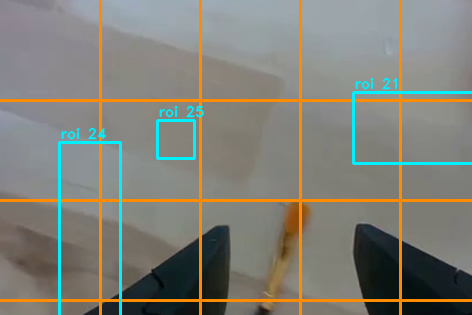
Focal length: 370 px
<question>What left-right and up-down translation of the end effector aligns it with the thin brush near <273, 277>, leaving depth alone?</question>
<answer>0.3 inches to the left / 1.1 inches down</answer>
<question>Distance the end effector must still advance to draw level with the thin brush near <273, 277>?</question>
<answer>0.9 inches</answer>
